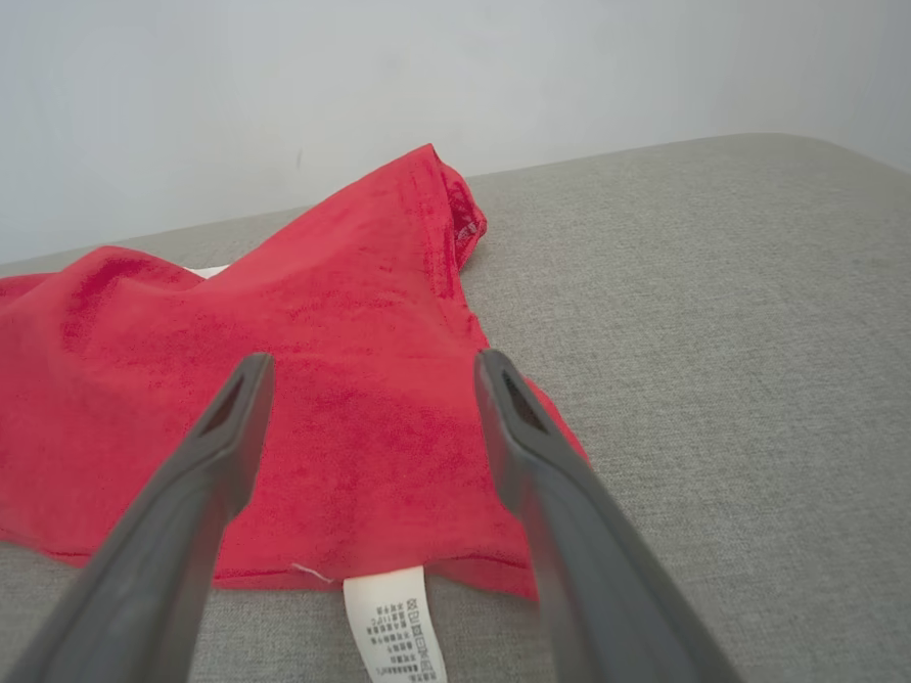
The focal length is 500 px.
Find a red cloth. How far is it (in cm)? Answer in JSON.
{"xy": [34, 379], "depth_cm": 21.7}
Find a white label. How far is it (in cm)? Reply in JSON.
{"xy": [388, 615], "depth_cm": 14.7}
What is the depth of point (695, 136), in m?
0.56
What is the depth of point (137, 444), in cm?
19.7
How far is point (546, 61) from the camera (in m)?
0.53
